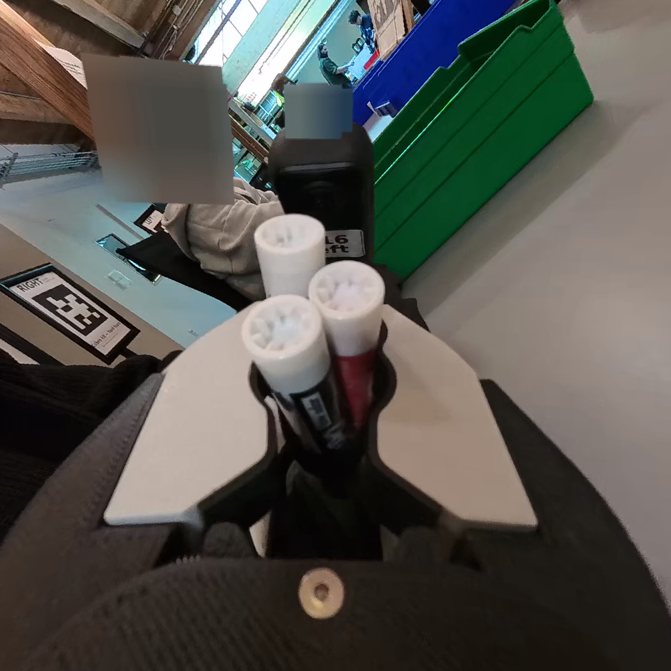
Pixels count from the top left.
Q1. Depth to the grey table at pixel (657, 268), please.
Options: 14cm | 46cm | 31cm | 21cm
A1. 21cm

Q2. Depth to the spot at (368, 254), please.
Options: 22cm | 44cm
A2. 22cm

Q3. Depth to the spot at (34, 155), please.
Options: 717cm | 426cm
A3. 426cm

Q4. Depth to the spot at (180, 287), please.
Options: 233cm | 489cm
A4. 489cm

